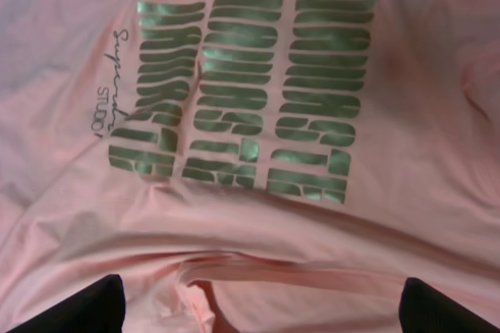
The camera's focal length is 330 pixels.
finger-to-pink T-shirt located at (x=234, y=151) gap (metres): 0.20
